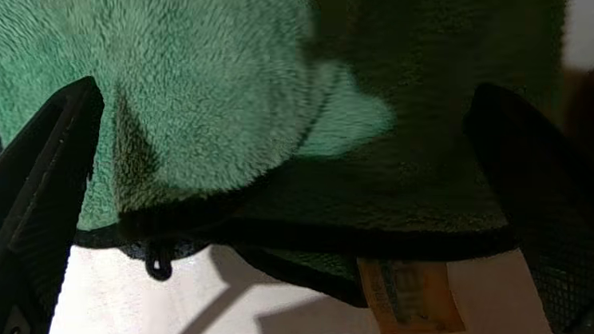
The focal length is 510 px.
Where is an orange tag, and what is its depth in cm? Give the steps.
Location: (409, 307)
Edges: (365, 297), (451, 294)
Apparent size = sqrt((451 - 365)**2 + (297 - 294)**2) = 86 px
Real size ~ 2.9 cm
Distance = focal length * real size / apparent size = 510 * 2.9 / 86 = 17.2 cm
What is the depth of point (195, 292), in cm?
18.9
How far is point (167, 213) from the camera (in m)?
0.137
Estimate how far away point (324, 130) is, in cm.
13.8
